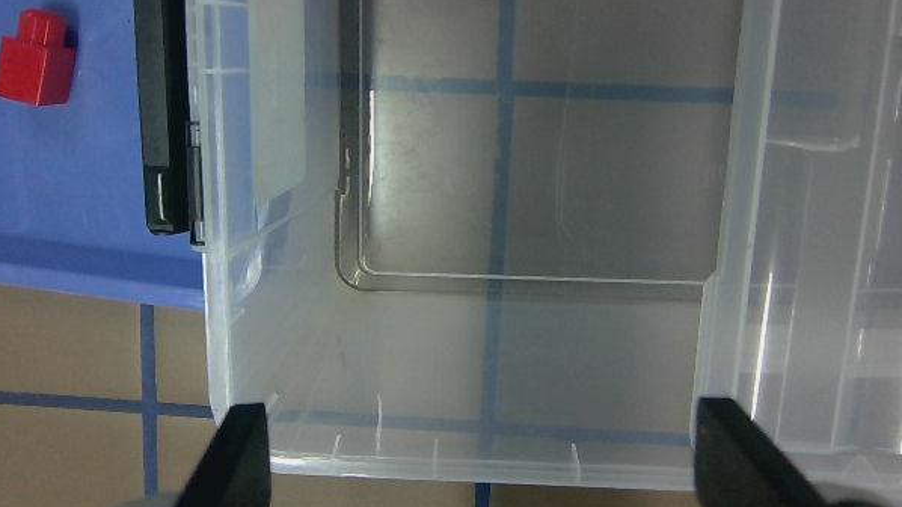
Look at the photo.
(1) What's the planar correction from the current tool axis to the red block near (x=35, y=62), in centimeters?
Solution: left by 25.5cm; up by 8.9cm
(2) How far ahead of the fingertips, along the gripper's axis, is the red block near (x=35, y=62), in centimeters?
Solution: 28.3cm
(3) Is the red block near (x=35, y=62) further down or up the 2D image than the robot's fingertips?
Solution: up
